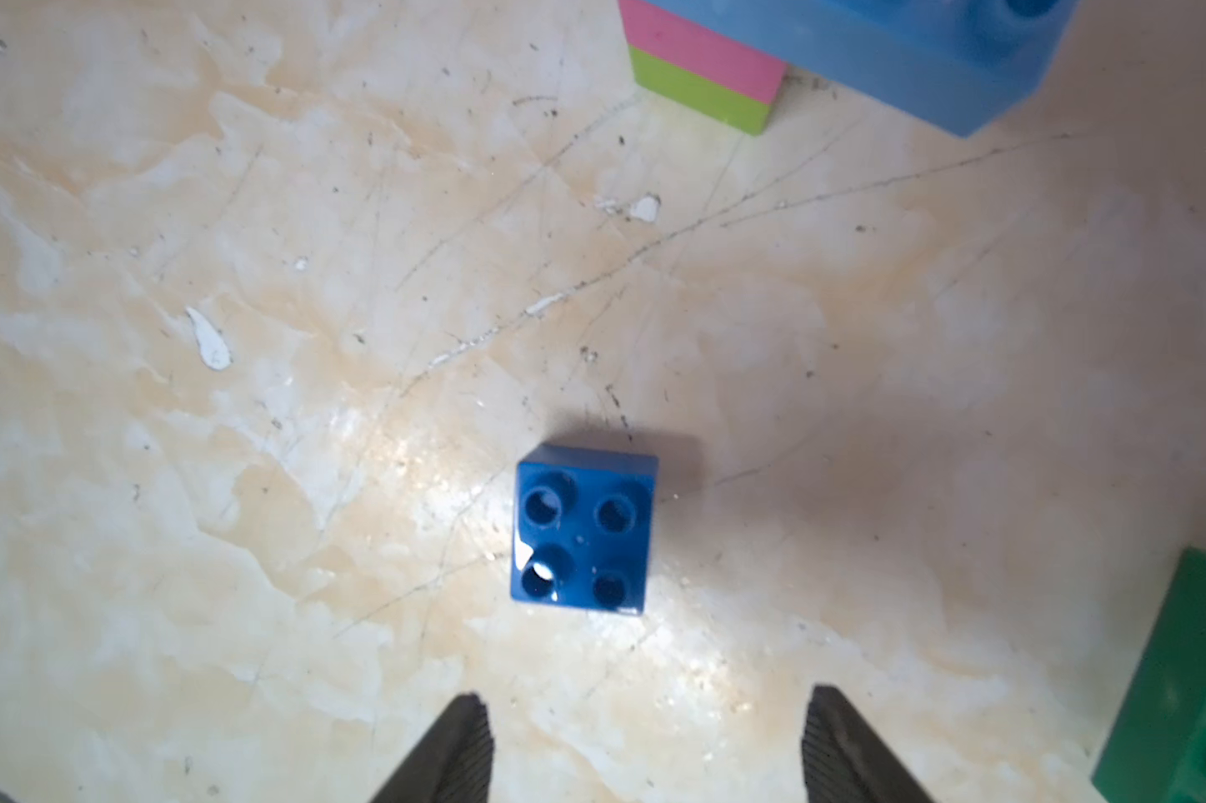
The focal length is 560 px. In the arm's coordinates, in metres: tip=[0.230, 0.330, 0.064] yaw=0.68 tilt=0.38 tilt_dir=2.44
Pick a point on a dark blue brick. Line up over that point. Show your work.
Dark blue brick: at (587, 495)
Where the gripper would land: (655, 603)
Error right in the picture ≈ -0.015 m
Error up in the picture ≈ 0.032 m
Picture right, in the arm's axes = (cos(yaw), sin(yaw)) = (cos(0.68), sin(0.68)) = (0.778, 0.629)
Picture up, in the arm's axes = (-sin(yaw), cos(yaw)) = (-0.629, 0.778)
Move = error right · picture right + error up · picture up = -0.015 · (0.778, 0.629) + 0.032 · (-0.629, 0.778) = (-0.032, 0.015) m
New position = tip + move = (0.230, 0.330) + (-0.032, 0.015) = (0.198, 0.345) m
Length of the move = √((-0.032)² + 0.015²) = 0.035 m
Already lined up (within 0.02 m)? 0.035 ≥ 0.02, so no
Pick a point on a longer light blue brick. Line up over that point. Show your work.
Longer light blue brick: at (937, 12)
Where the gripper would land: (655, 603)
Error right in the picture ≈ 0.038 m
Error up in the picture ≈ 0.101 m
Picture right, in the arm's axes = (cos(yaw), sin(yaw)) = (cos(0.68), sin(0.68)) = (0.778, 0.629)
Picture up, in the arm's axes = (-sin(yaw), cos(yaw)) = (-0.629, 0.778)
Move = error right · picture right + error up · picture up = 0.038 · (0.778, 0.629) + 0.101 · (-0.629, 0.778) = (-0.034, 0.102) m
New position = tip + move = (0.230, 0.330) + (-0.034, 0.102) = (0.196, 0.432) m
Length of the move = √((-0.034)² + 0.102²) = 0.108 m
Already lined up (within 0.02 m)? 0.108 ≥ 0.02, so no
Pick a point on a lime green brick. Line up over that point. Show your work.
Lime green brick: at (664, 78)
Where the gripper would land: (655, 603)
Error right in the picture ≈ 0.001 m
Error up in the picture ≈ 0.116 m
Picture right, in the arm's axes = (cos(yaw), sin(yaw)) = (cos(0.68), sin(0.68)) = (0.778, 0.629)
Picture up, in the arm's axes = (-sin(yaw), cos(yaw)) = (-0.629, 0.778)
Move = error right · picture right + error up · picture up = 0.001 · (0.778, 0.629) + 0.116 · (-0.629, 0.778) = (-0.072, 0.091) m
New position = tip + move = (0.230, 0.330) + (-0.072, 0.091) = (0.158, 0.421) m
Length of the move = √((-0.072)² + 0.091²) = 0.116 m
Already lined up (within 0.02 m)? 0.116 ≥ 0.02, so no
